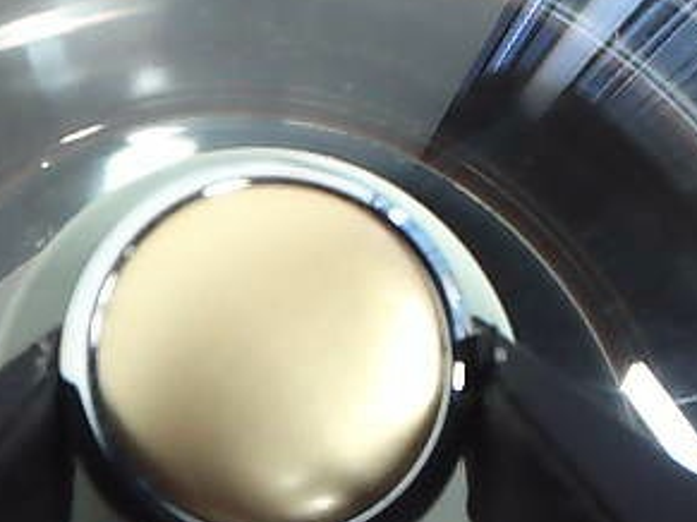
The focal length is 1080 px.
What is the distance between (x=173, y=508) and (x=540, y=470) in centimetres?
3.5

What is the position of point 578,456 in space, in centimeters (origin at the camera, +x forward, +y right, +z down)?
(10.0, 2.0, 1.7)

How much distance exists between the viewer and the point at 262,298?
0.113m

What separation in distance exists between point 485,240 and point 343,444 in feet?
0.500

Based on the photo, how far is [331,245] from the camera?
116 mm

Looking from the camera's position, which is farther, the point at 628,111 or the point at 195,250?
the point at 628,111

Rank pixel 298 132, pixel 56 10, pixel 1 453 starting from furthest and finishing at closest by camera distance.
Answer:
1. pixel 298 132
2. pixel 56 10
3. pixel 1 453

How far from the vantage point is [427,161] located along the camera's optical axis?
252 mm

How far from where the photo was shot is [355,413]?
0.111 m

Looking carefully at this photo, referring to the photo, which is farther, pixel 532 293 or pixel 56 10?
pixel 532 293

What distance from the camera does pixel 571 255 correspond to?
0.247 m

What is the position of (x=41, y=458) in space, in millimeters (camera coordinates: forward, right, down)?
(113, -32, 20)

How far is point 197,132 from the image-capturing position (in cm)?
24.6

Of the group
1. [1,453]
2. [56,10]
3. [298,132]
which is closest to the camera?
[1,453]

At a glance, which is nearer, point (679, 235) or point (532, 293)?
point (679, 235)

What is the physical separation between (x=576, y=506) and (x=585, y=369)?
6.21 inches

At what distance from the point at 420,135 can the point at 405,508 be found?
0.479 feet

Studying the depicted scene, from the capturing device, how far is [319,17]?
22.7 centimetres

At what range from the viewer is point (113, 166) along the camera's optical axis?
0.242 meters

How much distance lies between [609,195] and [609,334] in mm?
33

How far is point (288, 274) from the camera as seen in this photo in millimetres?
114

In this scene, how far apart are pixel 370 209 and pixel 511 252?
0.467 feet

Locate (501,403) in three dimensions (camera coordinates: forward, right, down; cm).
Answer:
(11.4, 1.5, 1.4)
